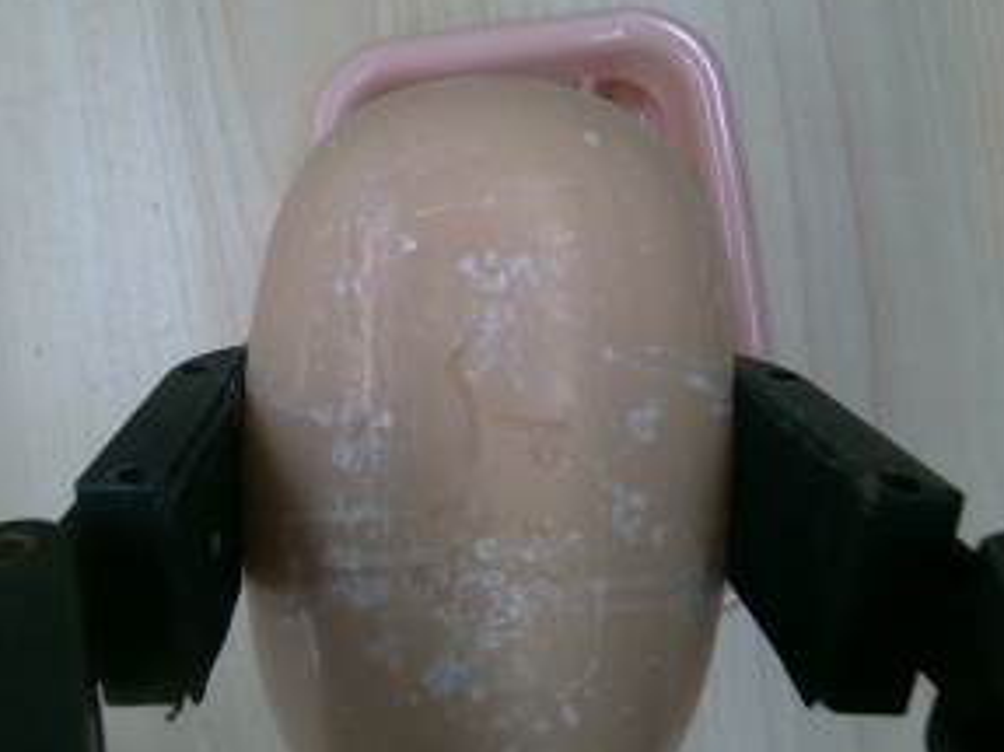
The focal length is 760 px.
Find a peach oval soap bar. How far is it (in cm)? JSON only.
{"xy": [488, 438], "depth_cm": 7.3}
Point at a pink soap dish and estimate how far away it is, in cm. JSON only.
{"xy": [627, 54], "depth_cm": 15.2}
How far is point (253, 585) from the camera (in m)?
0.084
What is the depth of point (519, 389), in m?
0.073
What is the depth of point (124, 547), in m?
0.067
